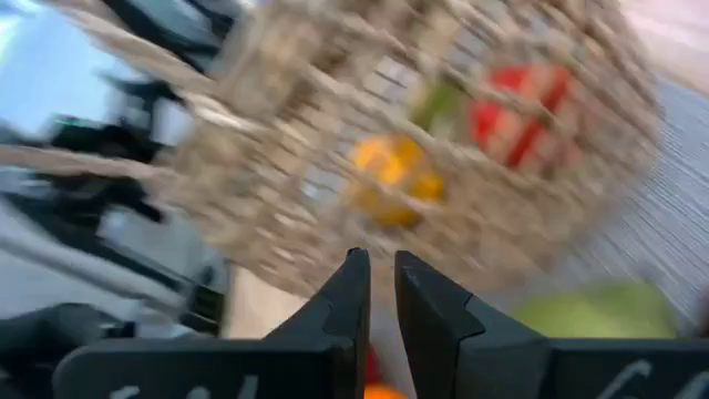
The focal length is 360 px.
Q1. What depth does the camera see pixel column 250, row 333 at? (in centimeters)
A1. Estimated at 38.0cm.

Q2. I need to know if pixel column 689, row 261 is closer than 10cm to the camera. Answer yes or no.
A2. no

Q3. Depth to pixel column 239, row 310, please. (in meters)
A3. Depth: 0.415m.

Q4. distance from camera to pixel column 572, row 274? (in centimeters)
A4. Around 22.2cm.

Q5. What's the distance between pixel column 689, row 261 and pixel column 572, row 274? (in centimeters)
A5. Looks like 5.5cm.

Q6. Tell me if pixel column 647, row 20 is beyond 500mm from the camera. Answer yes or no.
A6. no

